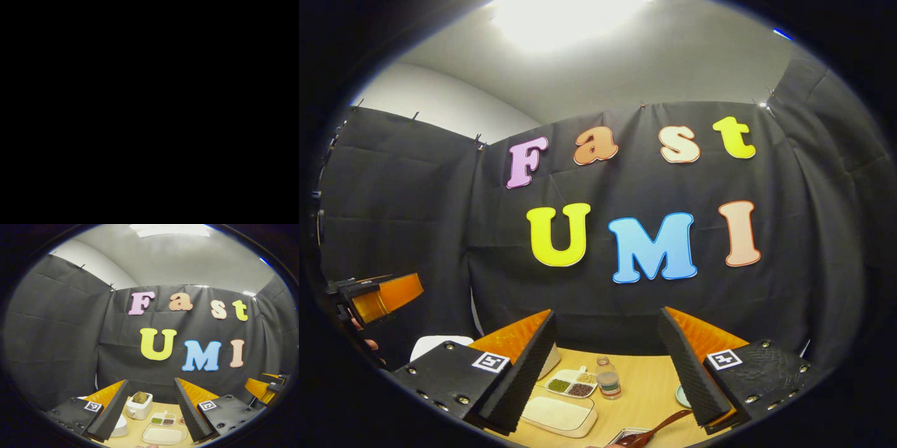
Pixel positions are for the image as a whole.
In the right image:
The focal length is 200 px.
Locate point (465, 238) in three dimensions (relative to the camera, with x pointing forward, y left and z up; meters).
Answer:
(0.993, 0.789, -0.094)

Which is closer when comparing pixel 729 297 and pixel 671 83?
pixel 729 297

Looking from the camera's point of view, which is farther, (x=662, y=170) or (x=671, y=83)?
(x=671, y=83)

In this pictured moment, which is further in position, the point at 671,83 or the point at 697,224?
the point at 671,83

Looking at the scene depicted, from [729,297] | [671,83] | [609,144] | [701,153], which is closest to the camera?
[729,297]

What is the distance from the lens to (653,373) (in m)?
0.461

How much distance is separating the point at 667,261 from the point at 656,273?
2.50 inches

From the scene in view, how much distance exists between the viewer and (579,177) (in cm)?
92.6

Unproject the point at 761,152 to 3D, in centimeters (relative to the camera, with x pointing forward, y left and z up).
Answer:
(65.8, -77.7, 39.7)

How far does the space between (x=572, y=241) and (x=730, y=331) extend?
828mm

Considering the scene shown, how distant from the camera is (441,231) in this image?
933mm

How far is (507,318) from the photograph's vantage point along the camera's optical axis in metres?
0.894

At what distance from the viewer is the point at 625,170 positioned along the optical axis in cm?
87.0

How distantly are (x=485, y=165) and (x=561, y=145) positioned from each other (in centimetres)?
52.4

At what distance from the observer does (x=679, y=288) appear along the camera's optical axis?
2.288ft

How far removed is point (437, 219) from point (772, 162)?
185.2 cm

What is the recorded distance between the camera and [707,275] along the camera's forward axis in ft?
2.199

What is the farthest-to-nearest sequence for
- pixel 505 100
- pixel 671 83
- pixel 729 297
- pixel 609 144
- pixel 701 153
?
1. pixel 505 100
2. pixel 671 83
3. pixel 609 144
4. pixel 701 153
5. pixel 729 297

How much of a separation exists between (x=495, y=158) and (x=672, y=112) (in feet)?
3.562

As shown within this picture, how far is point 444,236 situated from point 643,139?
1.263 meters

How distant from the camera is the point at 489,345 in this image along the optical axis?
0.081 m

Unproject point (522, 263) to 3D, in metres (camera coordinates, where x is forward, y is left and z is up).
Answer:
(0.918, 0.373, -0.218)

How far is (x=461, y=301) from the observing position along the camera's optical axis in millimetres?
907
